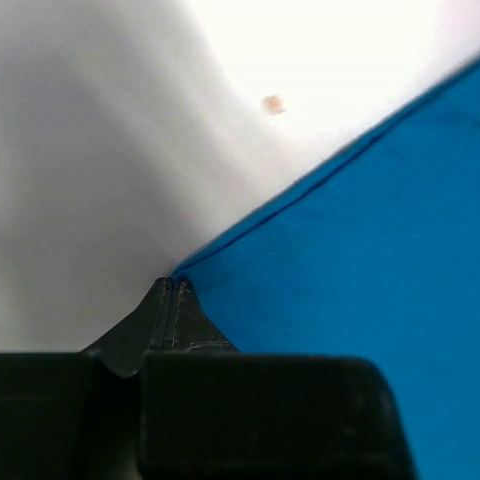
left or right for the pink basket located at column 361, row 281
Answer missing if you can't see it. missing
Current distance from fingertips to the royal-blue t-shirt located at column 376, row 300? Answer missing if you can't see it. Roughly 8.0 cm
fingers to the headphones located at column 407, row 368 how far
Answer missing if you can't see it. missing
